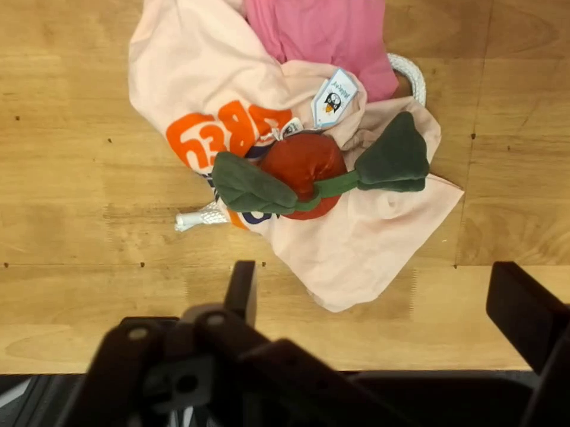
How far away does the spot at x=201, y=118 sit from the point where this was shot? Answer in a sentence.
Answer: The spot at x=201, y=118 appears at a camera distance of 389 millimetres.
How distant is the spot at x=492, y=328 from the spot at x=201, y=118? Answer in a sentence.
Answer: The 3D distance between the spot at x=201, y=118 and the spot at x=492, y=328 comes to 428 millimetres.
If I'm looking through this camera, how far away is the spot at x=557, y=107? Answer in a sentence.
Answer: The distance from the camera to the spot at x=557, y=107 comes out to 450 millimetres.
Compute the norm of the vector from the spot at x=464, y=313 to the spot at x=355, y=298. Answer in a sentence.
Answer: The spot at x=464, y=313 and the spot at x=355, y=298 sit about 147 millimetres from each other.
I need to know if the spot at x=464, y=313 is closer than 200 millimetres to the camera. (Y/N)
Answer: N
